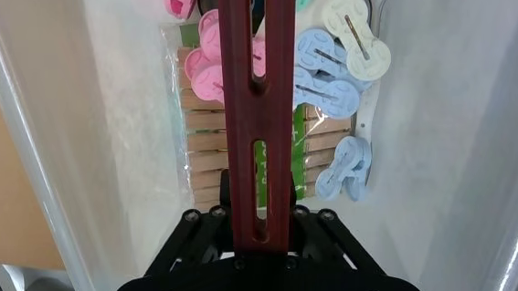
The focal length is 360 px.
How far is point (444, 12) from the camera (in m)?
0.213
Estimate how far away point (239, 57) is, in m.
0.101
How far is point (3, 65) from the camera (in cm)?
11.9
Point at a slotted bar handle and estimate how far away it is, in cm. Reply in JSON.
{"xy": [258, 105], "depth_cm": 10.7}
